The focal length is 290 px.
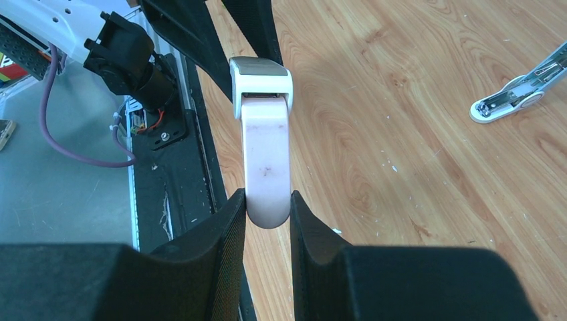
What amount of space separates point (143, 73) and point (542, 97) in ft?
1.67

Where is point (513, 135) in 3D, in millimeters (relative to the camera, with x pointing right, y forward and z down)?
(254, 311, -26)

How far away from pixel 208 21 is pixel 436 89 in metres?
0.31

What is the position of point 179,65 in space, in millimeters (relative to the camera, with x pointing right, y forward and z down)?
(-190, 537, -174)

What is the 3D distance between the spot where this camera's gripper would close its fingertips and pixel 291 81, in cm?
5.9

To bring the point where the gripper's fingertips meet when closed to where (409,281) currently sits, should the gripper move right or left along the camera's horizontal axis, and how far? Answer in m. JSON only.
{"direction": "right", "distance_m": 0.020}

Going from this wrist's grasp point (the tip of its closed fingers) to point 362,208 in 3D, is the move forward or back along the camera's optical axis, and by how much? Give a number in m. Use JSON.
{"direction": "forward", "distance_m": 0.182}

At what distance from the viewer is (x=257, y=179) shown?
13.4cm

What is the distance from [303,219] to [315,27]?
1.428ft

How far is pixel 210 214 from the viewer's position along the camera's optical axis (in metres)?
0.39

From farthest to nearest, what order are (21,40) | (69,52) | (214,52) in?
(21,40), (69,52), (214,52)

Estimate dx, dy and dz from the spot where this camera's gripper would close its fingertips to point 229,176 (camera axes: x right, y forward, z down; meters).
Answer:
(-0.066, 0.256, 0.006)

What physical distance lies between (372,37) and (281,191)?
37.4 centimetres

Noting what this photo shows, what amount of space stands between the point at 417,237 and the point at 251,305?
0.20 m

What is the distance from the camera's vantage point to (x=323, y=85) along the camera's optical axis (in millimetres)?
417

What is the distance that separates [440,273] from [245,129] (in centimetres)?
11.1

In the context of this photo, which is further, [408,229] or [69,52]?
[69,52]

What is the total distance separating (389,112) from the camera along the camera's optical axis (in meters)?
0.37

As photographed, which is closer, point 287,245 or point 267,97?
point 267,97

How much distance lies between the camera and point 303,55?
45.2 cm

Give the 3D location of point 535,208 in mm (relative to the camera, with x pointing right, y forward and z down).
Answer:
(250, 279, 49)

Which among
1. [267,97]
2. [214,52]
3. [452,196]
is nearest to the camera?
[267,97]

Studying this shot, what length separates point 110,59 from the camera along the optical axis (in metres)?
0.37

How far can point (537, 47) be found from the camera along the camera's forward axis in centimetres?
34.1

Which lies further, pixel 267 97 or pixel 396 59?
pixel 396 59

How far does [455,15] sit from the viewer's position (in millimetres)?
394

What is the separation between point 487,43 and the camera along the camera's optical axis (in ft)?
1.19
